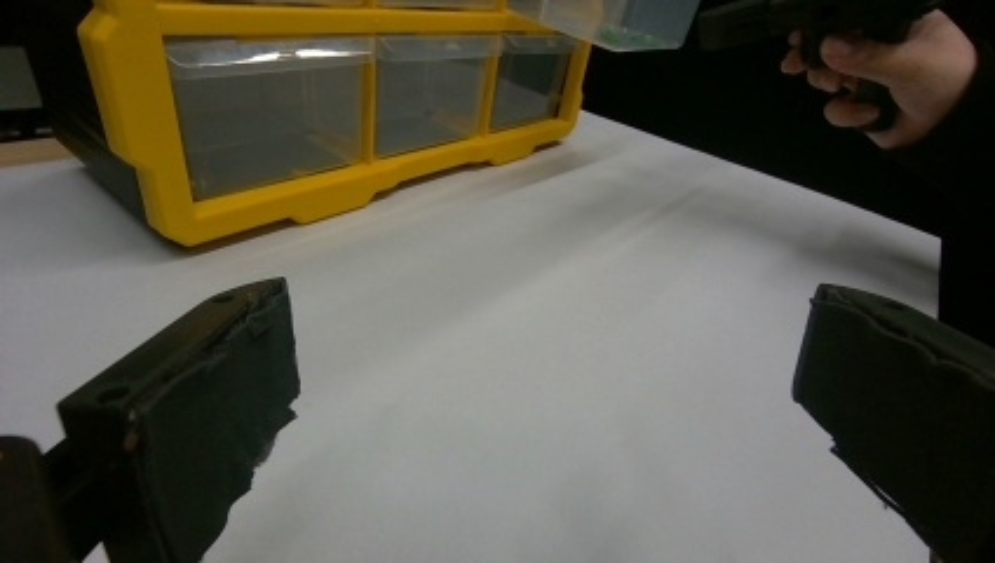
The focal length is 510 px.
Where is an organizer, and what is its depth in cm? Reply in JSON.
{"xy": [278, 106], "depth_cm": 28.1}
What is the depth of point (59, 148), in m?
0.344
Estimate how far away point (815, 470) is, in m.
0.221
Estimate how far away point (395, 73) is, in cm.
33.2
